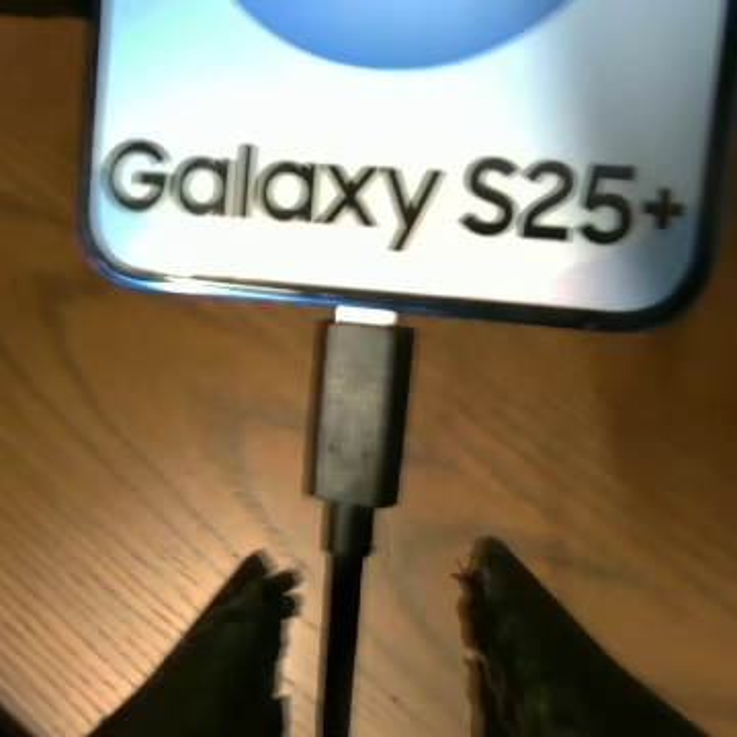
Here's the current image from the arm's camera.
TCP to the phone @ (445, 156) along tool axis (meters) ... 0.005
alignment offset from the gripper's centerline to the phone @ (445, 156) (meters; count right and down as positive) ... 0.010, -0.062
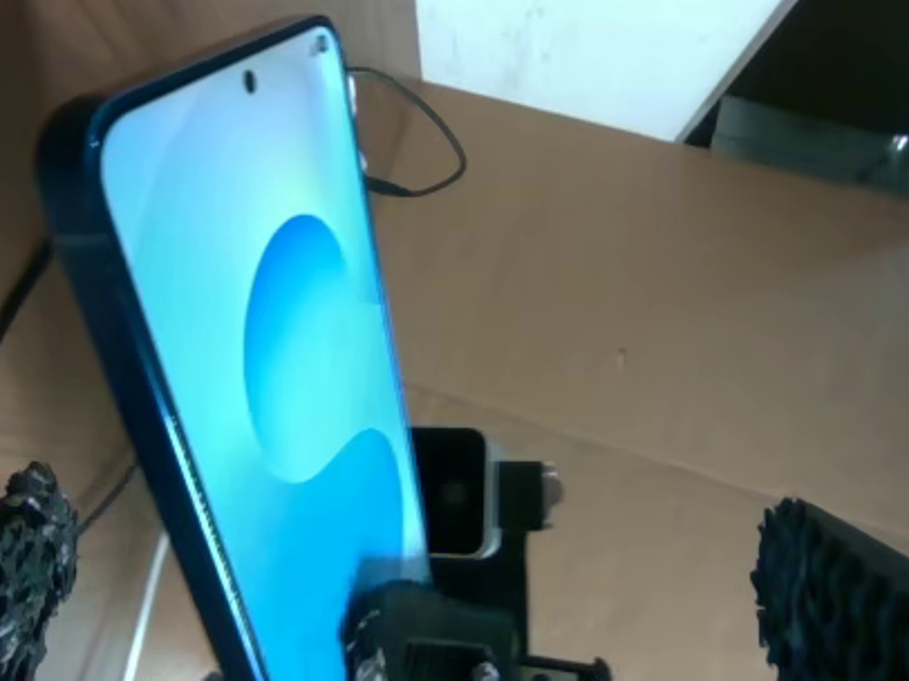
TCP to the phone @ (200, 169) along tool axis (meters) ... 0.017
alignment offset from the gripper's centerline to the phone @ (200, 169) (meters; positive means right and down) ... -0.026, -0.044
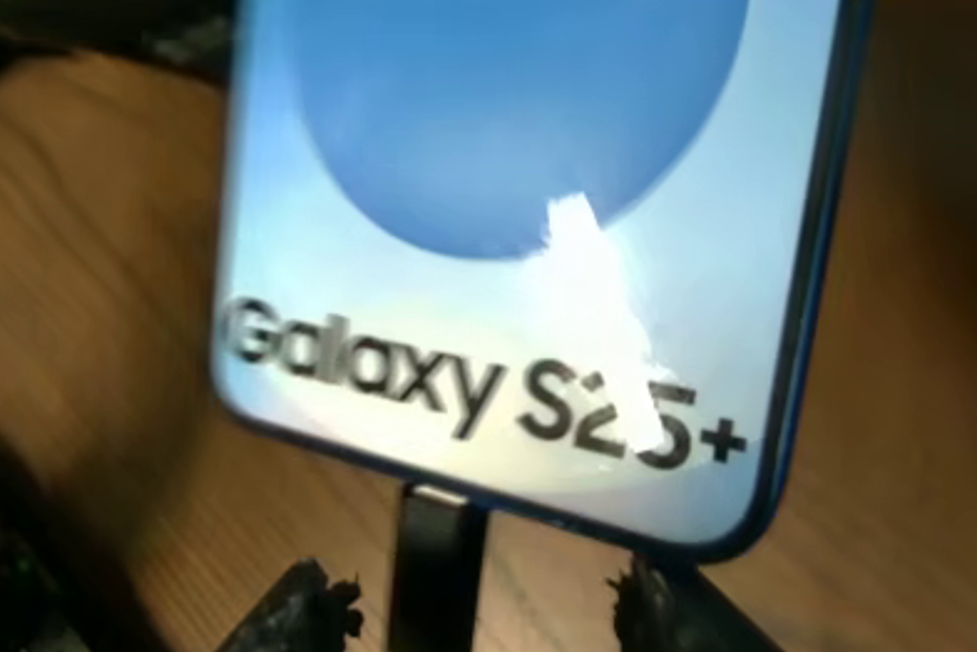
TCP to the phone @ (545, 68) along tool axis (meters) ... 0.015
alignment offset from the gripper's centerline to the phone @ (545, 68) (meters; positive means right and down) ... 0.010, -0.061
